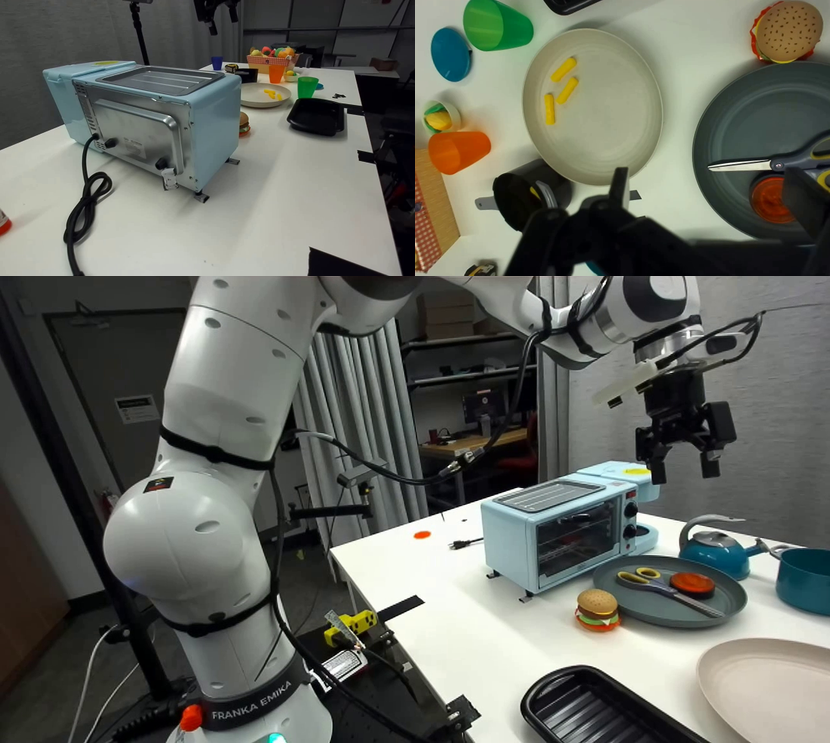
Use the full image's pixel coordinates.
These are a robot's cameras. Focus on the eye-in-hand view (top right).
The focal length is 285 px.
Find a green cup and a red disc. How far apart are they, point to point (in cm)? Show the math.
Green cup: pixel (516, 27), depth ≈ 43.7 cm
Red disc: pixel (770, 202), depth ≈ 40.1 cm
Offset in the image plane ≈ 45.6 cm
Depth offset = 43.7 − 40.1 = 3.6 cm
Straight-line distance = √(offset in the image plane² + depth offset²) = √(45.6² + 3.6²) = 45.7 cm
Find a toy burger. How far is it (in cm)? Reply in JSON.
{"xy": [787, 33], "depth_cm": 31.7}
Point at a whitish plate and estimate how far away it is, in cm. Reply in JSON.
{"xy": [608, 117], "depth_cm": 47.2}
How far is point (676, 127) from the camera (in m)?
0.45
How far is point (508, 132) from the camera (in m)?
0.55
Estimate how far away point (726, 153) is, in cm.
42.0
